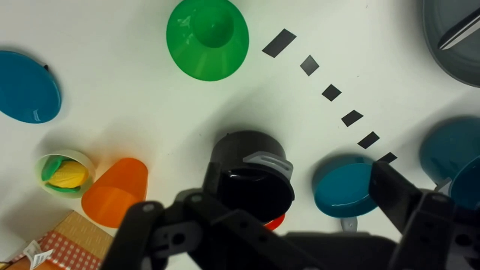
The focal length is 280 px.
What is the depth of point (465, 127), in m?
0.354
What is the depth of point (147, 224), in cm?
9.9
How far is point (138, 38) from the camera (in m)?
0.324
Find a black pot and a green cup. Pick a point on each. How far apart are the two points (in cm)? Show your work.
Black pot: at (244, 144), depth: about 34.3 cm
Green cup: at (207, 52), depth: about 25.6 cm
Gap in the image plane: about 9.5 cm
Depth gap = 34.3 - 25.6 = 8.7 cm
Total distance = sqrt(gap in the image plane^2 + depth gap^2) = sqrt(9.5^2 + 8.7^2) = 12.9 cm
